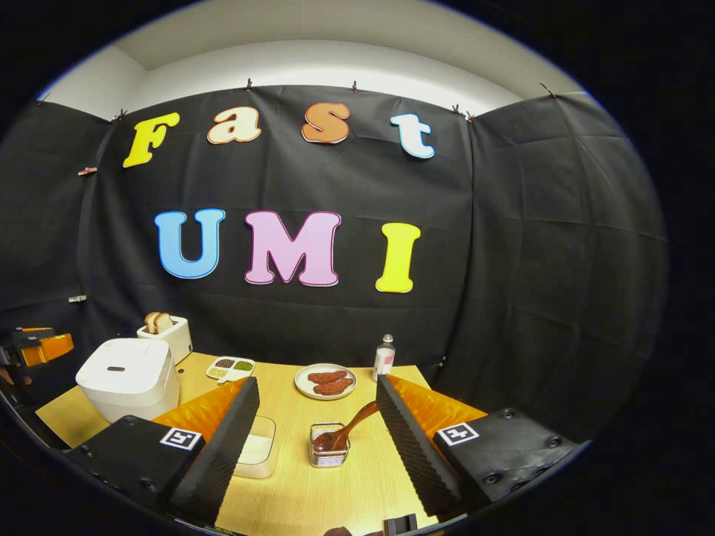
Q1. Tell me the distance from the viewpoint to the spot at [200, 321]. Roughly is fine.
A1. 0.81m.

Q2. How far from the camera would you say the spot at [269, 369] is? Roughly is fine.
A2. 0.73m.

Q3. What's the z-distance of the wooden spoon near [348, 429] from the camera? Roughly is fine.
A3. 0.35m.

